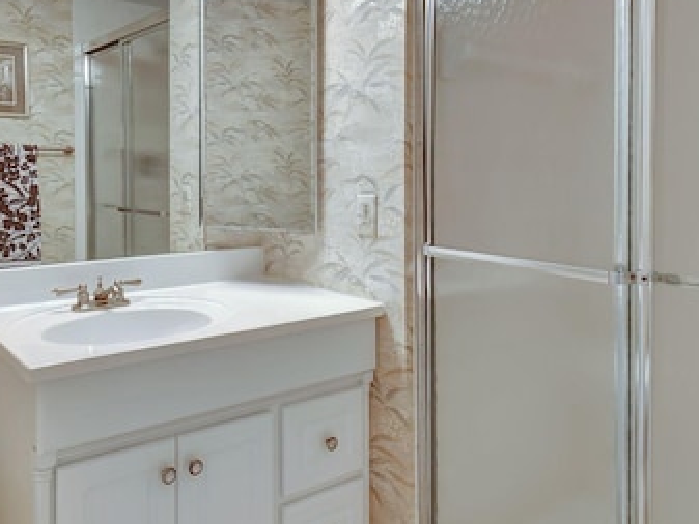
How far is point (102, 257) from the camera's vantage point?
75.2 inches

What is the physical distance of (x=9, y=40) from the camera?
164 cm

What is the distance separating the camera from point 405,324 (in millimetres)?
1878

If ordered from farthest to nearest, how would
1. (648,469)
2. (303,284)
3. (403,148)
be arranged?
(303,284), (403,148), (648,469)

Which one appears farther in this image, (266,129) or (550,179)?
(266,129)

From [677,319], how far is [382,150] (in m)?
0.83

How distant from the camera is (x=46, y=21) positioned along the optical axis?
170 centimetres

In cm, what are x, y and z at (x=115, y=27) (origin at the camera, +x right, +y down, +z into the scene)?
(-70, -70, 186)

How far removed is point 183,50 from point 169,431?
121cm

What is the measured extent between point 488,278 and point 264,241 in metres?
0.83

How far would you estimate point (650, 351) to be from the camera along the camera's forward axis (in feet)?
4.84

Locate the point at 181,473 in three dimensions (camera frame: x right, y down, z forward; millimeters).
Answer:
(-391, 487, 1525)

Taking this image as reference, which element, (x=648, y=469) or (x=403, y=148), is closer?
(x=648, y=469)

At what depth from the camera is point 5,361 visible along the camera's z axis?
1.40 meters

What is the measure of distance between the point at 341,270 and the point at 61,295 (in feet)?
2.73

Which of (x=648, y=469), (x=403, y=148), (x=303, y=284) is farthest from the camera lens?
(x=303, y=284)

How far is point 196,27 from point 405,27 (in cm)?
70

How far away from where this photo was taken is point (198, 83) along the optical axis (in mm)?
2070

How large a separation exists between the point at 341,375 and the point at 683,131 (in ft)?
3.22

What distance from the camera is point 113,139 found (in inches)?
74.9

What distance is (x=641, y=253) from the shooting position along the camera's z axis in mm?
1461

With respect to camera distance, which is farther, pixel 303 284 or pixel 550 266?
pixel 303 284

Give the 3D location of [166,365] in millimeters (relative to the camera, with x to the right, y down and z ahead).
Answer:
(-409, 231, 1451)
